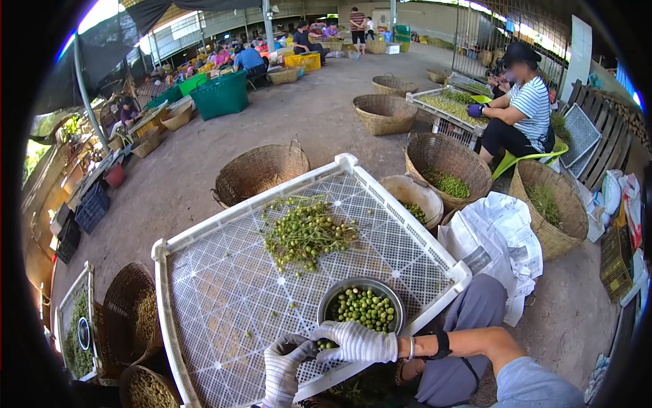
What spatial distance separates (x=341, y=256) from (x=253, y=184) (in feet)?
2.887

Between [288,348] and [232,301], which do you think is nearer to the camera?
[288,348]

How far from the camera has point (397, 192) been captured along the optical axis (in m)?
1.002

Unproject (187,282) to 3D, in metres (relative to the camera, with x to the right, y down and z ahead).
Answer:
(-0.471, 0.215, 0.494)

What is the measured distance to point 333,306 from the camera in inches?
17.65

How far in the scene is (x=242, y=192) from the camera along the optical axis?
1.178 m

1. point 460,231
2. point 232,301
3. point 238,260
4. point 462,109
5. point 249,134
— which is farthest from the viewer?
point 249,134

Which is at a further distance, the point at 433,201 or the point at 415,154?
the point at 415,154

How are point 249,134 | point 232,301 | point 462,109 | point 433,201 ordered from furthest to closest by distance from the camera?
point 249,134 > point 462,109 > point 433,201 > point 232,301

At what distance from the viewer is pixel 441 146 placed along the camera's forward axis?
1209 mm

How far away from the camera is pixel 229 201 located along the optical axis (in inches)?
41.97

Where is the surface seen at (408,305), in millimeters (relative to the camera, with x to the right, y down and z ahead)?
(171, 228, 460)

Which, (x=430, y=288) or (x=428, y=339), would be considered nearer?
(x=428, y=339)

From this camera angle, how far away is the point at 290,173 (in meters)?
1.237

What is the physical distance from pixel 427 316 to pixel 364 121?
4.797 ft

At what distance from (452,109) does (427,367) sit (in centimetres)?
155.6

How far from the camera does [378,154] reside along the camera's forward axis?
4.633 ft

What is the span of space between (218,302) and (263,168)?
97.5 centimetres

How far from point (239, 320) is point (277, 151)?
3.328 ft

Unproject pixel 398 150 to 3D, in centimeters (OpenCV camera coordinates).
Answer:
(43.9, -45.8, 146.6)

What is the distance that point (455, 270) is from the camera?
1.537 feet

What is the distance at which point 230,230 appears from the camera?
0.621 metres

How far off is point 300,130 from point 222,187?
94.2 cm
